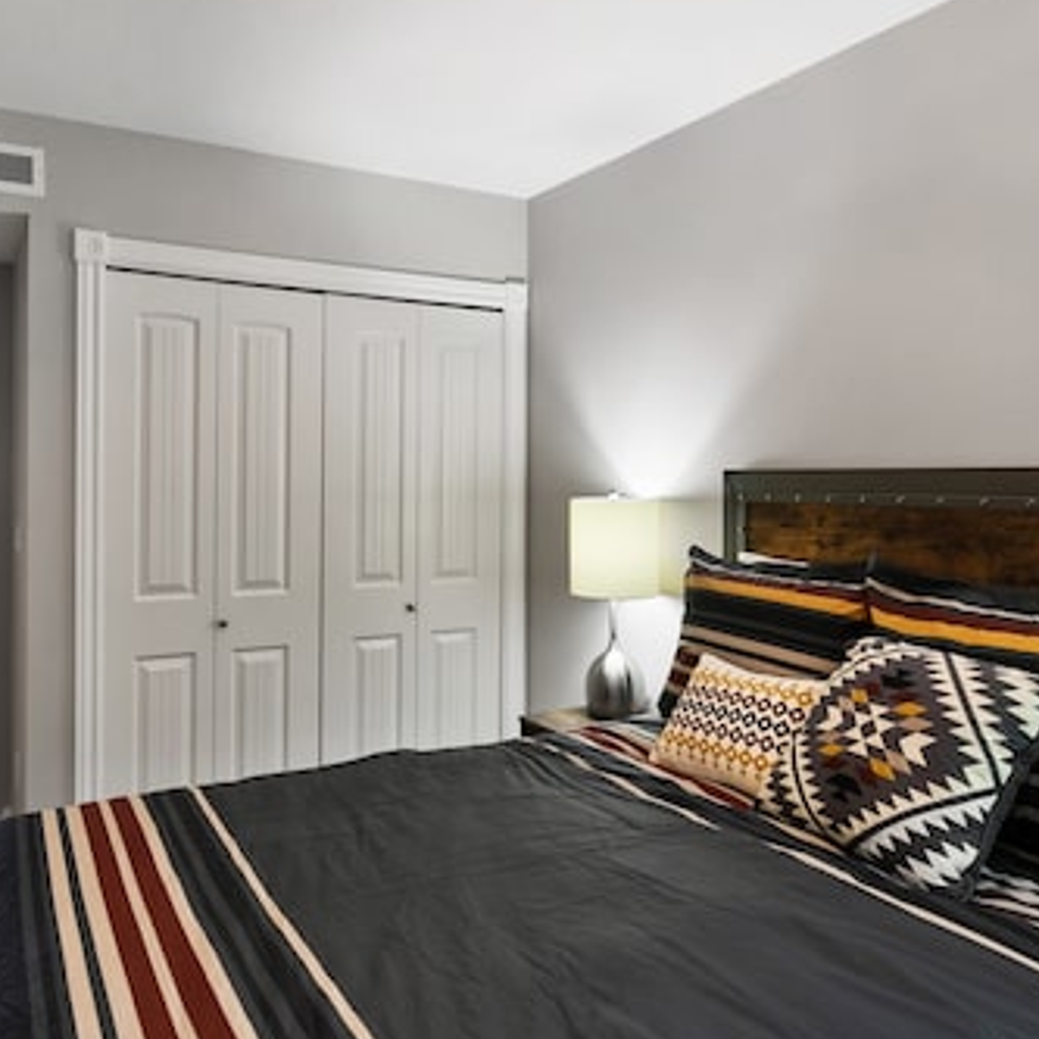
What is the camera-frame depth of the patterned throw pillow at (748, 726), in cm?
194.0
